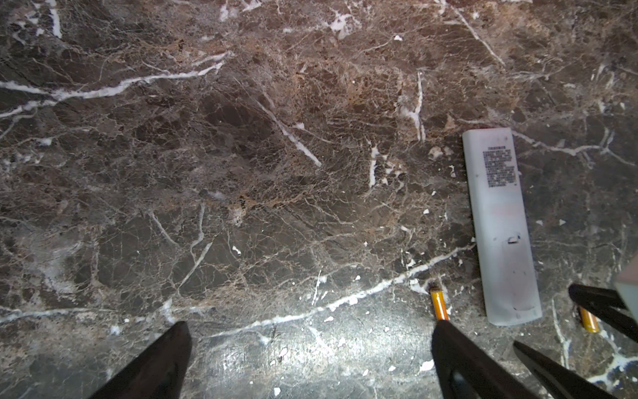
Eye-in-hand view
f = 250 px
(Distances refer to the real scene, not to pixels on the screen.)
Going straight from point x=70, y=370 to point x=522, y=251 covers 413 mm.
As far as I can tell, point x=522, y=251 is 250 mm from the camera.
For point x=156, y=258 versus point x=420, y=225, the deeper object is point x=420, y=225.
Seen from the camera, point x=316, y=120 lies at a depth of 244 mm.
Comparing point x=131, y=376 and point x=363, y=186, the more distant object is point x=363, y=186.
